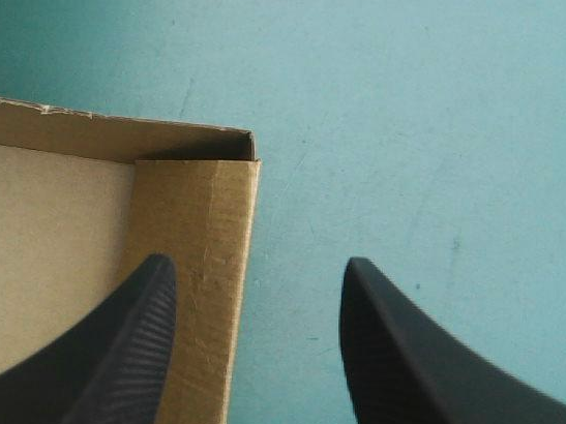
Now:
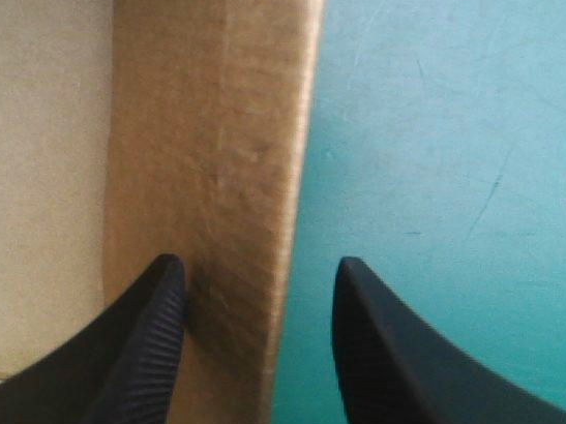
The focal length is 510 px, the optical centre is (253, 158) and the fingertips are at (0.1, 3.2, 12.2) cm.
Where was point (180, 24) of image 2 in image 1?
[183, 197]
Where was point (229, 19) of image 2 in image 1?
[212, 196]
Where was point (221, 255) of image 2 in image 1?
[203, 318]
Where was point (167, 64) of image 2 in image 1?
[173, 218]
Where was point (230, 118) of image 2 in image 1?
[211, 243]
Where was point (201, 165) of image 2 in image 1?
[192, 271]
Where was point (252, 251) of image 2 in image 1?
[221, 310]
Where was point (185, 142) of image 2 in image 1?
[182, 259]
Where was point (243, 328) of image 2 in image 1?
[214, 356]
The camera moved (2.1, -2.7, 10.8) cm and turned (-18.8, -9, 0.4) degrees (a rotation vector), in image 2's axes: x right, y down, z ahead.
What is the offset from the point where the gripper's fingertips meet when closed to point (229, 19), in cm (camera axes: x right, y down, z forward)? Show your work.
Match in image 1: (212, 196)
Lens distortion: small
Without the rotation = (212, 196) rotated by (18.8, 9, -0.4) degrees = (293, 25)
Disparity in x = 293 - 229 = 64 px
Pixels from centre = 293 - 253 = 40 px
Depth = (focal length · move right - pixels from centre · move ahead) / disparity = (510 · 2.1 - 40 · 10.8) / 64 = (1071 - 432) / 64 = 639 / 64 = 10.0 cm
Right of the camera = (x - centre x) · depth / focal length = (229 - 253) · 10.0 / 510 = -0.5 cm
Down from the camera = (y - centre y) · depth / focal length = (19 - 158) · 10.0 / 510 = -2.7 cm
Offset = (right, down, depth) - fingertips = (-0.5, -2.7, 10.0) - (0.1, 3.2, 12.2) = (-0.6, -5.9, -2.2) cm
Between the fingers? no
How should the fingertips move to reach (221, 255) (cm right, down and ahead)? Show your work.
Match in image 1: (203, 318)
Lens distortion: small
Without the rotation = (203, 318) rotated by (18.8, 9, -0.4) degrees = (285, 145)
Disparity in y = 145 - 255 = -110 px
Pixels from centre = 145 - 158 = -13 px
Depth = (focal length · move down - pixels from centre · move ahead) / disparity = (510 · (-2.7) - (-13) · 10.8) / (-110) = (-1377 - (-140.4)) / (-110) = -1236.6 / (-110) = 11.2 cm
Right of the camera = (x - centre x) · depth / focal length = (221 - 253) · 11.2 / 510 = -0.7 cm
Down from the camera = (y - centre y) · depth / focal length = (255 - 158) · 11.2 / 510 = 2.1 cm
Offset = (right, down, depth) - fingertips = (-0.7, 2.1, 11.2) - (0.1, 3.2, 12.2) = (-0.8, -1.1, -1.0) cm
Between the fingers? maybe
